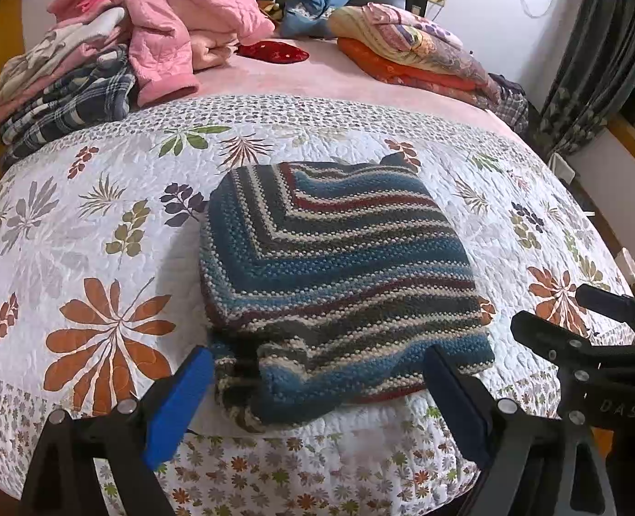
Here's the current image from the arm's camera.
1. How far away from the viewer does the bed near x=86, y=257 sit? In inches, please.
10.2 in
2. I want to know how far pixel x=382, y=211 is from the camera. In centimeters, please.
26.3 cm
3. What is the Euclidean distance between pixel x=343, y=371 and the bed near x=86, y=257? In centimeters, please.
32.0 cm
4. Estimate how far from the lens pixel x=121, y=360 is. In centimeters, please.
20.4 cm
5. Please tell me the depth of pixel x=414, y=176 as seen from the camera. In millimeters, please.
316 mm
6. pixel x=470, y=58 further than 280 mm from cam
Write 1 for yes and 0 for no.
1
